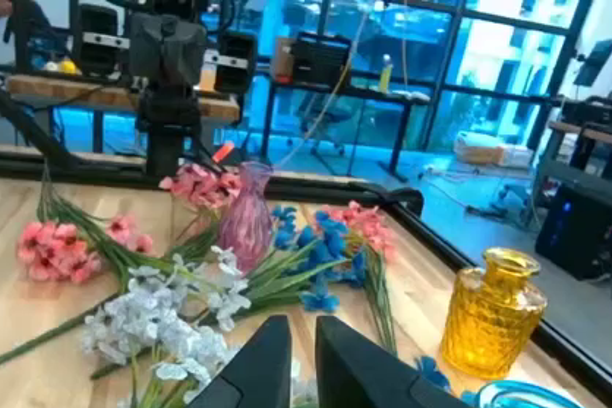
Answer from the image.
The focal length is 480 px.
Spin the picture a full turn in its own plane. Which side of the yellow vase at (498, 301) is the pink vase at (245, 236) on then, left or right?
Left.
If you listed the objects in the order a Hebrew reader scans a line, which comes last, the pink vase at (245, 236) or the yellow vase at (498, 301)?
The pink vase.
